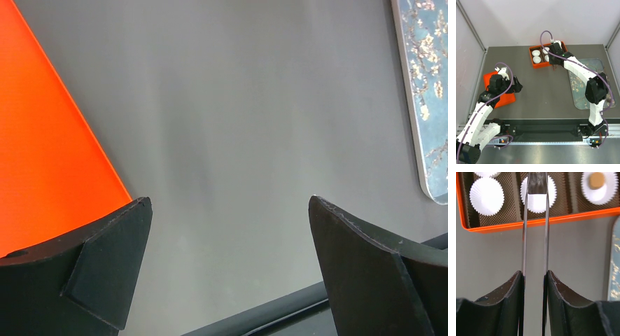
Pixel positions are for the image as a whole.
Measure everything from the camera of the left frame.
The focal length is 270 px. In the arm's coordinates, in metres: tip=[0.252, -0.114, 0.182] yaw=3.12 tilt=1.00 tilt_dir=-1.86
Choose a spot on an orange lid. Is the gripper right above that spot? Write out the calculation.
Orange lid: pixel (42, 140)
Going straight down, the gripper lands at: (174, 196)
Error right in the picture ≈ -0.126 m
Error up in the picture ≈ 0.054 m
Picture right, in the arm's axes = (cos(yaw), sin(yaw)) = (cos(3.12), sin(3.12)) = (-1.000, 0.022)
Picture up, in the arm's axes = (-sin(yaw), cos(yaw)) = (-0.022, -1.000)
Move = error right · picture right + error up · picture up = -0.126 · (-1.000, 0.022) + 0.054 · (-0.022, -1.000) = (0.125, -0.057) m
Goal = tip + move = (0.252, -0.114) + (0.125, -0.057) = (0.377, -0.171) m
Length of the move = √(0.125² + (-0.057)²) = 0.137 m
Lined up (within 0.02 m)? 0.137 ≥ 0.02, so no
